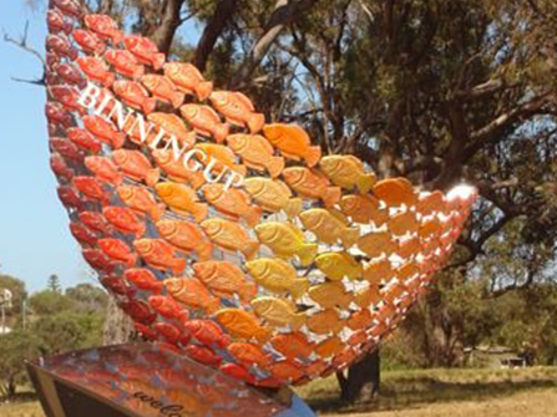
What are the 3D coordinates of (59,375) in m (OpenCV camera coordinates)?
(-1.77, 1.34, 9.54)

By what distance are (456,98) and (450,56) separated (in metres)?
1.12

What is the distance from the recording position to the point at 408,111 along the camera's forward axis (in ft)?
89.7

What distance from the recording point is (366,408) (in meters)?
25.3

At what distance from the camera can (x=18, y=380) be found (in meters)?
34.5

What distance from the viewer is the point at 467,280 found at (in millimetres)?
37222

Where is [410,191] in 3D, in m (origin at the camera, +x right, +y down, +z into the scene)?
(1.16, -0.15, 10.47)

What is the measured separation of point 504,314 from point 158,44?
32.0 m

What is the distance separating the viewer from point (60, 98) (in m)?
10.7

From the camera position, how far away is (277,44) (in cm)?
2858

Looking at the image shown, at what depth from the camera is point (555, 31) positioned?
21151 millimetres

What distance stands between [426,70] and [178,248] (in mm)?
17790

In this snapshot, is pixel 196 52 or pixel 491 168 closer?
pixel 196 52

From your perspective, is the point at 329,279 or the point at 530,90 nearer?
the point at 329,279

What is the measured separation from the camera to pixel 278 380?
10.3 meters

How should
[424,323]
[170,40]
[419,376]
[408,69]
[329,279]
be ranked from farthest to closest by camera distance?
1. [424,323]
2. [419,376]
3. [408,69]
4. [170,40]
5. [329,279]

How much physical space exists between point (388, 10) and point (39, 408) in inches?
456

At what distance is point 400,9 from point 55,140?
1683 cm

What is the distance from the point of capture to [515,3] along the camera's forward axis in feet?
75.4

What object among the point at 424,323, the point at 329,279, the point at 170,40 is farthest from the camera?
the point at 424,323

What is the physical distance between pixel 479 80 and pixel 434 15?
1.84 m

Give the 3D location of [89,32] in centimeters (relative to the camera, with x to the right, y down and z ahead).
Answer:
(-178, -165, 1115)

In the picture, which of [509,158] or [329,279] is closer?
[329,279]
